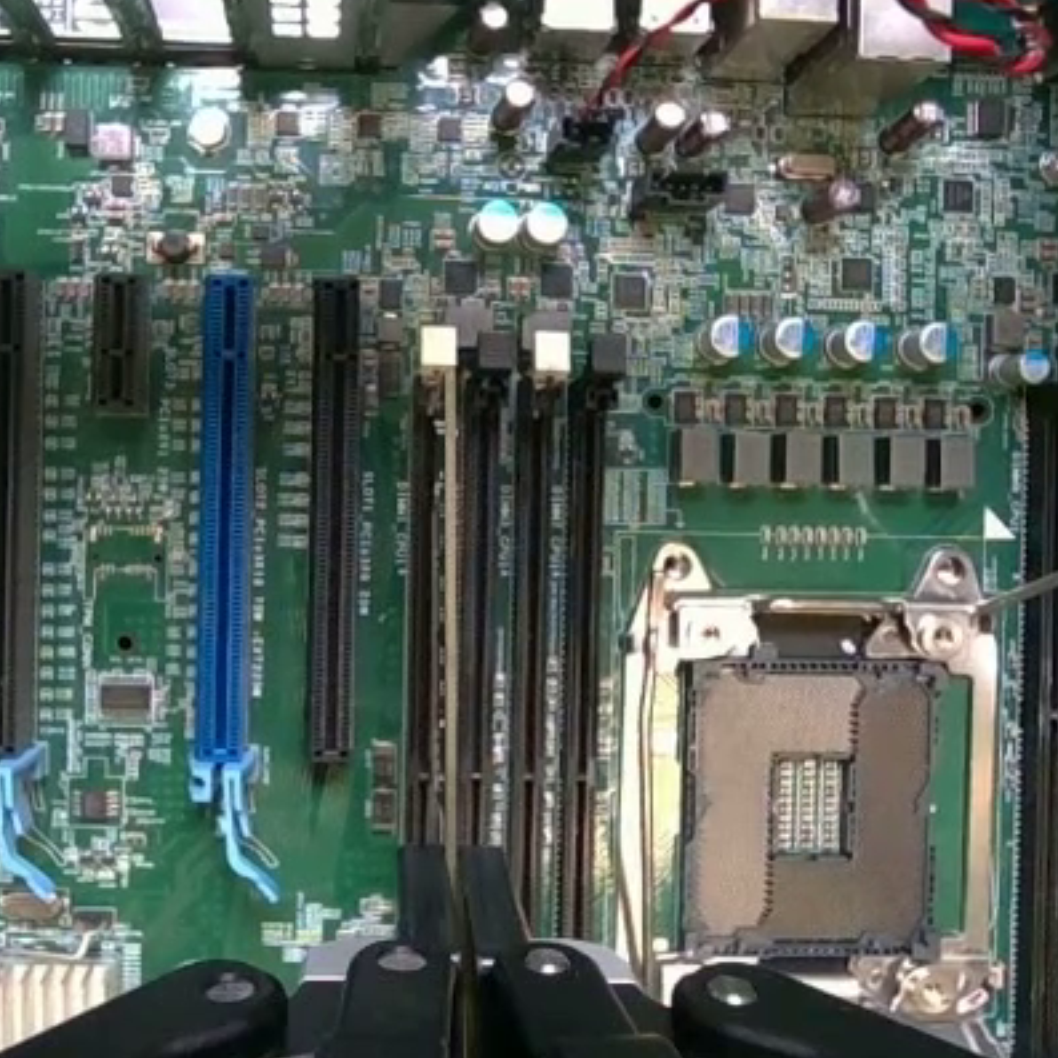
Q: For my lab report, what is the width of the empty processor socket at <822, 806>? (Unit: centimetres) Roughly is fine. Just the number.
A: 5
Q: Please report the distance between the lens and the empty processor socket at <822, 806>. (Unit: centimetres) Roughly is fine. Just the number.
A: 21
